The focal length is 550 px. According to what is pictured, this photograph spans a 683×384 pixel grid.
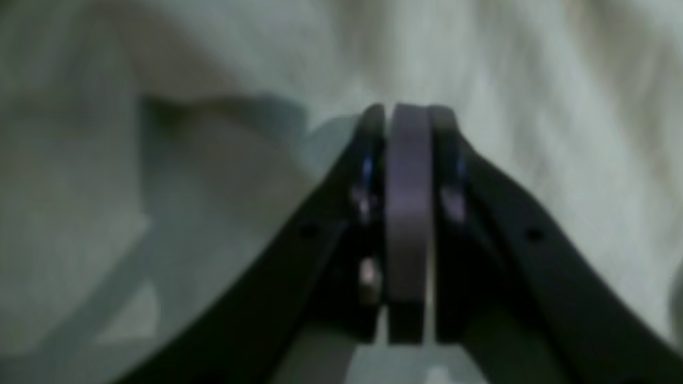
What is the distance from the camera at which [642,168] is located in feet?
0.51

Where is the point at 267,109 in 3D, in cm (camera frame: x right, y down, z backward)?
(-1.9, -2.2, -15.2)

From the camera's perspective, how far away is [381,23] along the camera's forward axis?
14.5cm

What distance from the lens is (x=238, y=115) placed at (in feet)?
0.50

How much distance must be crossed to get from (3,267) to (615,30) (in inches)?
7.21

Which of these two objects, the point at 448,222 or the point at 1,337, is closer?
the point at 448,222

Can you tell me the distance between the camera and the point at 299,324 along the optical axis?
6.7 cm

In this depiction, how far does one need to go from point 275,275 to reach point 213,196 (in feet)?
0.29

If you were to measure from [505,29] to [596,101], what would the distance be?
0.03 meters

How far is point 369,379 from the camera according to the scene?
0.575 ft

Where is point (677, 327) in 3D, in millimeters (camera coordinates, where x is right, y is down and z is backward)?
(111, 45, -168)

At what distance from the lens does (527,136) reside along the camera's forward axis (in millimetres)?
153

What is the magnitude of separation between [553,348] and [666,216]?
12.6 centimetres

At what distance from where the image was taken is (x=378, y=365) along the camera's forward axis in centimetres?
17.4

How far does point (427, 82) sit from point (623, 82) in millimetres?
57

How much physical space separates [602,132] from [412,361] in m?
0.09

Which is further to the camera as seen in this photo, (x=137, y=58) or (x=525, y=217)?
(x=137, y=58)

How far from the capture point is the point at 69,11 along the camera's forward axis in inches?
5.75

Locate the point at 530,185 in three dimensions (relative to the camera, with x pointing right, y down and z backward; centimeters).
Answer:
(5.6, -0.2, -15.6)

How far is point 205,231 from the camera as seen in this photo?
16.3 cm

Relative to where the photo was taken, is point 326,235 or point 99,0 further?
point 99,0
